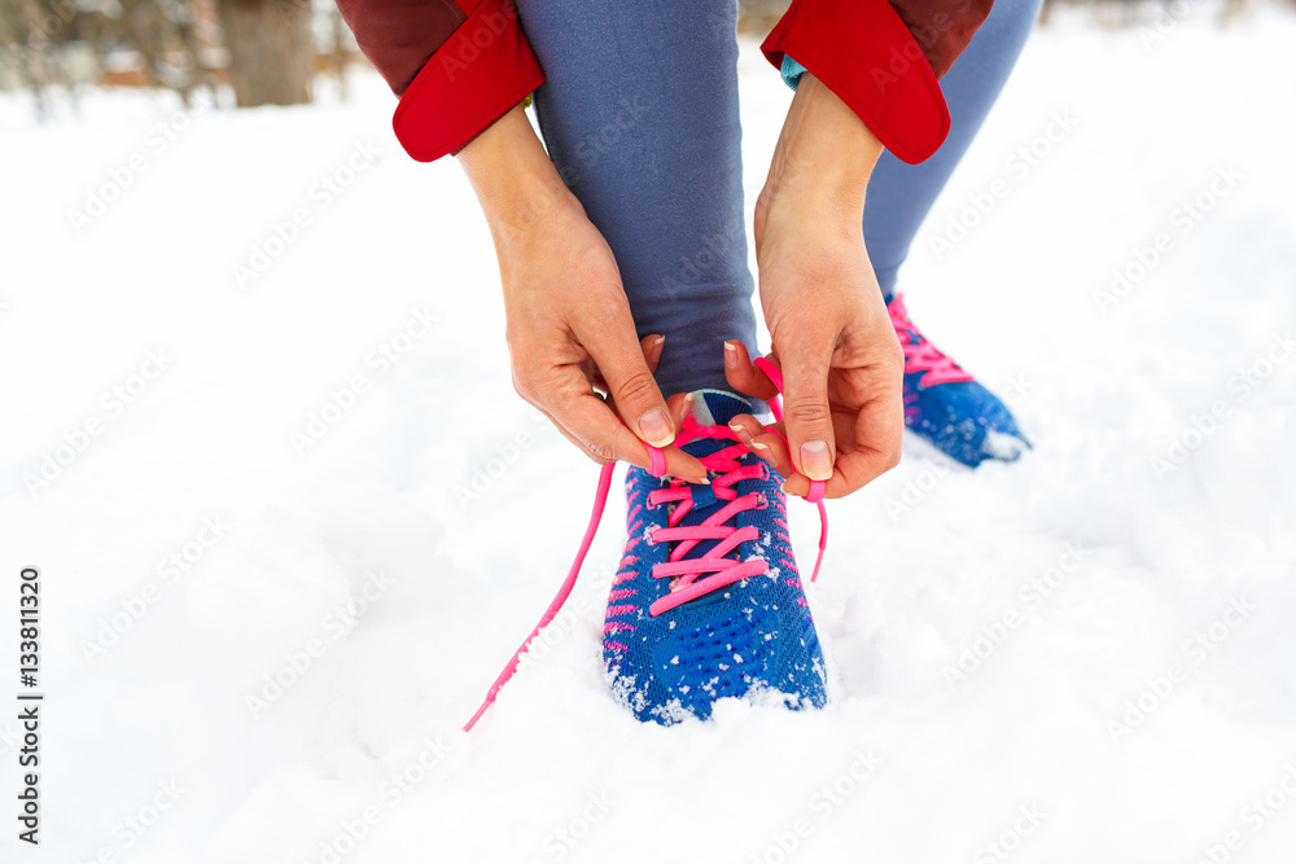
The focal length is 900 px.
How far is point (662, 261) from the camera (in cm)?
38.3
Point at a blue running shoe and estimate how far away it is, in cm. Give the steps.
Pixel: (709, 584)
Opposite edges: (709, 390), (709, 714)
Size in the image = 714 - 390 = 324 px
Physical size ≈ 14.1 cm
Distance from the camera = focal length × physical size / size in the image = 900 × 14.1 / 324 = 39.2 cm
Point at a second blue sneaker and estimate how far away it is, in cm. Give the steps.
Pixel: (951, 402)
Opposite edges: (887, 303), (1008, 461)
Size in the image = √((1008 - 887)² + (461 - 303)²) = 199 px
Physical size ≈ 12.7 cm
Distance from the camera = focal length × physical size / size in the image = 900 × 12.7 / 199 = 57.4 cm
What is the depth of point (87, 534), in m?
0.43
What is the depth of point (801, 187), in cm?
35.8
